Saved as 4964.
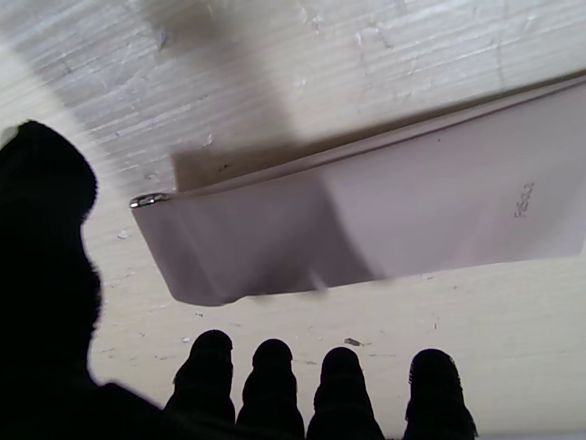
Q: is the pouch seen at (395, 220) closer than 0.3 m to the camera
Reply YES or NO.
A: YES
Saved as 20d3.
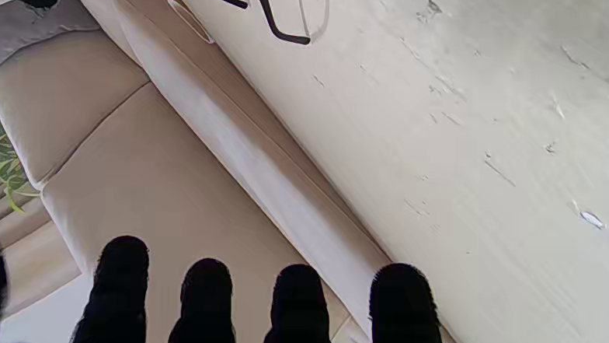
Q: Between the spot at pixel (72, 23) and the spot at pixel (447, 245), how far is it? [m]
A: Just about 0.59 m.
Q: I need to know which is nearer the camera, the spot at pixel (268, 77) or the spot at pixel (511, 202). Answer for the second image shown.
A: The spot at pixel (511, 202), it seems.
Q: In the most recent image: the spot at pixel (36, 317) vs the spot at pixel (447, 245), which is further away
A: The spot at pixel (36, 317) lies farther out.
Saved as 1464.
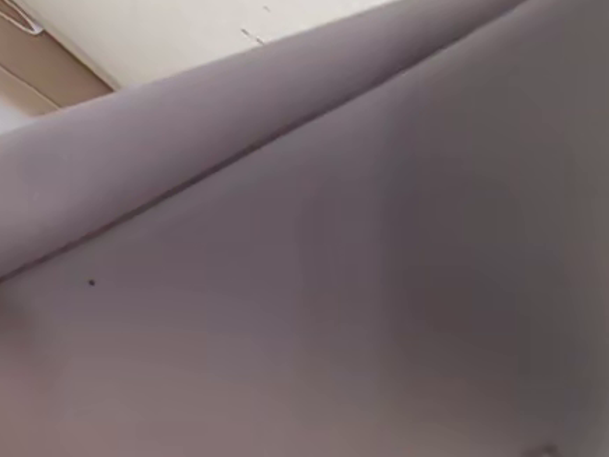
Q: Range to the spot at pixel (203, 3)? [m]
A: It's about 0.38 m away.
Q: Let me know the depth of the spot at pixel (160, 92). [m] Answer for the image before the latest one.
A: 0.55 m, roughly.
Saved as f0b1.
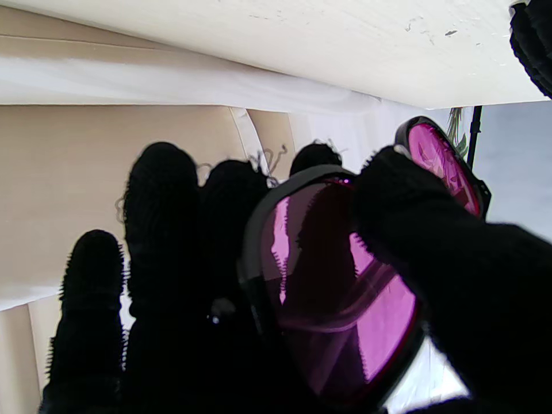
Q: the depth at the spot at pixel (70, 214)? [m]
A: It's roughly 0.34 m from the lens.
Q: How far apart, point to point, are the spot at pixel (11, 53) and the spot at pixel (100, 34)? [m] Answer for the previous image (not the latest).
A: Best guess: 0.09 m.
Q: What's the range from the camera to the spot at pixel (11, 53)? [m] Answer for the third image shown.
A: About 0.54 m.
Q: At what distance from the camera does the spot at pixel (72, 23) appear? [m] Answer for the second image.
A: I'd say 0.59 m.
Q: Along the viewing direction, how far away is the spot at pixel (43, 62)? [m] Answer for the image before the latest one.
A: Approximately 0.55 m.
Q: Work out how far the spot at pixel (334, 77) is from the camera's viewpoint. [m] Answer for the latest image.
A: 0.58 m from the camera.
